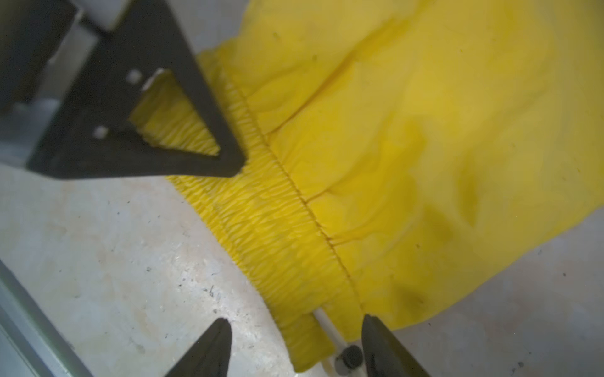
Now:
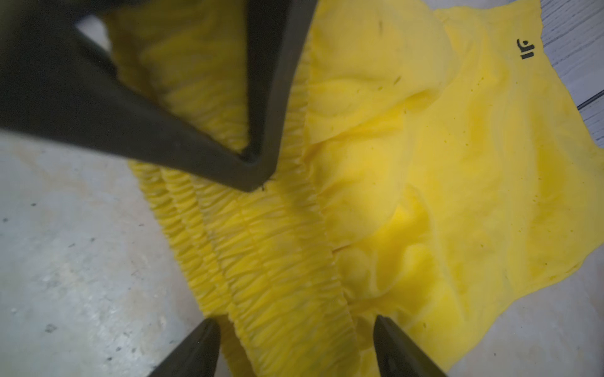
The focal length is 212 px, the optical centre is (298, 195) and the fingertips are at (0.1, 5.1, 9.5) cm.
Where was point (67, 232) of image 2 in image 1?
[145, 214]
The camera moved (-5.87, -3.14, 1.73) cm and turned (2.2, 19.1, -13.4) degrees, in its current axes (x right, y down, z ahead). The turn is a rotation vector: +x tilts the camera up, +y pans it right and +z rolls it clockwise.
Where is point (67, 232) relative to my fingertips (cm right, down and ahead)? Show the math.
Same point in image 1: (145, 214)
Lens distortion: small
Corrected for the turn = (145, 214) rotated by (-2.2, -19.1, 13.4) degrees = (-5, 170)
Shift in x = -5 - 67 = -72 px
Pixels from centre = -5 - 298 = -303 px
Depth = (focal length * move right - pixels from centre * move ahead) / shift = (212 * (-5.87) - (-303) * 1.73) / (-72) = (-1244.44 - (-524.19)) / (-72) = -720.25 / (-72) = 10.0 cm
Right of the camera ≈ -11.0 cm
Down from the camera ≈ 1.6 cm
From the fingertips = (right, down, depth) - fingertips = (-11.0, 1.6, 10.0) - (0.1, 5.1, 9.5) = (-11.1, -3.5, 0.5) cm
Is that point where the fingertips would close? no
